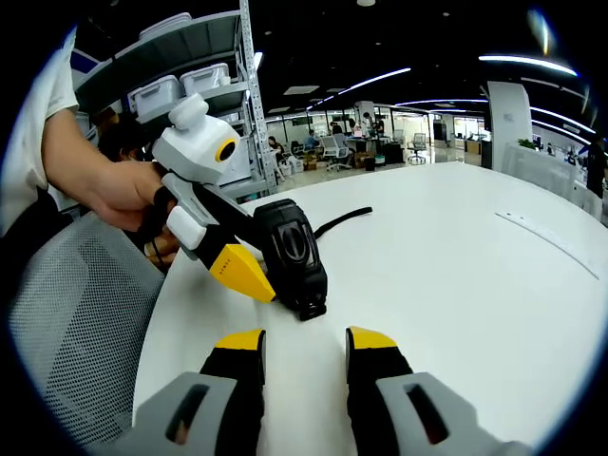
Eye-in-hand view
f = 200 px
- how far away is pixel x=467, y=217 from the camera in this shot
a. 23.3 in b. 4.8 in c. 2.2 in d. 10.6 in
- d
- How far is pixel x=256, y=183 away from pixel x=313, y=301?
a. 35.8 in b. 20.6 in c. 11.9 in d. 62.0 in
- a
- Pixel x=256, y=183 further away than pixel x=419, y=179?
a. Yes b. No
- a
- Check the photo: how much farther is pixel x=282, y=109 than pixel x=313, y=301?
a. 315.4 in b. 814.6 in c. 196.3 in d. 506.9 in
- c
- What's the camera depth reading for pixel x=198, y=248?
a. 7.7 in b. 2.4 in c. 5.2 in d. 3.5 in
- c
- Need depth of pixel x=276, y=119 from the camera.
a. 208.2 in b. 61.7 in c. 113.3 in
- a
